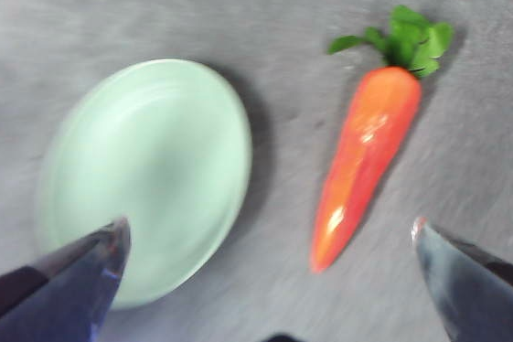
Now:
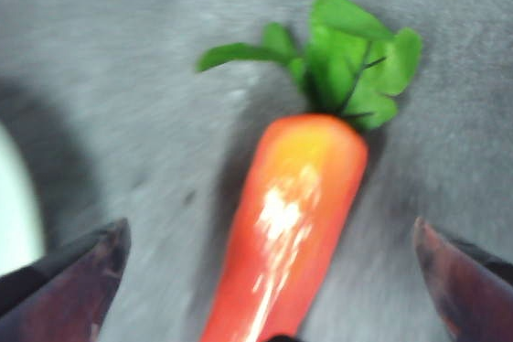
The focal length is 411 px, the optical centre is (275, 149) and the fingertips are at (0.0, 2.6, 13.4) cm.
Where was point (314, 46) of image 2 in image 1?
[392, 35]
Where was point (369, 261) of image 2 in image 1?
[422, 154]
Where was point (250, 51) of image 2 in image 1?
[355, 40]
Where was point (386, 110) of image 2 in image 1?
[431, 66]
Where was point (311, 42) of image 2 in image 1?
[391, 33]
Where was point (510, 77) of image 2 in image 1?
out of view
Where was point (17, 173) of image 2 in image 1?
[238, 104]
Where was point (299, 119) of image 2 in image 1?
[380, 71]
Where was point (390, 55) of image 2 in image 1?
[432, 35]
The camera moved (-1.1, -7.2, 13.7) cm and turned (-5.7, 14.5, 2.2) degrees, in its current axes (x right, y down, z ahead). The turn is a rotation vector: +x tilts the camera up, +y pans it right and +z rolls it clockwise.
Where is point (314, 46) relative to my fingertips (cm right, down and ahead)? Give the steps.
Same point in image 1: (392, 35)
Lens distortion: small
With the camera's turn undone = (392, 35) rotated by (5.7, -14.5, -2.2) degrees = (282, -8)
Parallax in y = -8 − 46 = -54 px
Pixels from centre = -8 − 149 = -157 px
Depth = (focal length × move down − pixels from centre × move ahead) ÷ parallax = (411 × (-7.2) − (-157) × 13.7) ÷ (-54) = (-2959.2 − (-2150.9)) ÷ (-54) = -808.3 ÷ (-54) = 15.0 cm
Right of the camera = (x − centre x) × depth ÷ focal length = (314 − 275) × 15.0 ÷ 411 = 1.4 cm
Down from the camera = (y − centre y) × depth ÷ focal length = (46 − 149) × 15.0 ÷ 411 = -3.8 cm
From the fingertips = (right, down, depth) − fingertips = (1.4, -3.8, 15.0) − (0.0, 2.6, 13.4) = (1.4, -6.4, 1.6) cm
Would closing now pinch that exact spot? no
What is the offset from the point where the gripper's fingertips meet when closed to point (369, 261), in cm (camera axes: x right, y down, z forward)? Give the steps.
Same point in image 1: (422, 154)
Lens distortion: small
With the camera's turn undone = (422, 154) rotated by (5.7, -14.5, -2.2) degrees = (312, 110)
Parallax in y = 110 − 261 = -151 px
Pixels from centre = 110 − 149 = -39 px
Depth = (focal length × move down − pixels from centre × move ahead) ÷ parallax = (411 × (-7.2) − (-39) × 13.7) ÷ (-151) = (-2959.2 − (-534.3)) ÷ (-151) = -2424.9 ÷ (-151) = 16.1 cm
Right of the camera = (x − centre x) × depth ÷ focal length = (369 − 275) × 16.1 ÷ 411 = 3.7 cm
Down from the camera = (y − centre y) × depth ÷ focal length = (261 − 149) × 16.1 ÷ 411 = 4.4 cm
From the fingertips = (right, down, depth) − fingertips = (3.7, 4.4, 16.1) − (0.0, 2.6, 13.4) = (3.7, 1.8, 2.7) cm
Would closing now pinch that exact spot? no
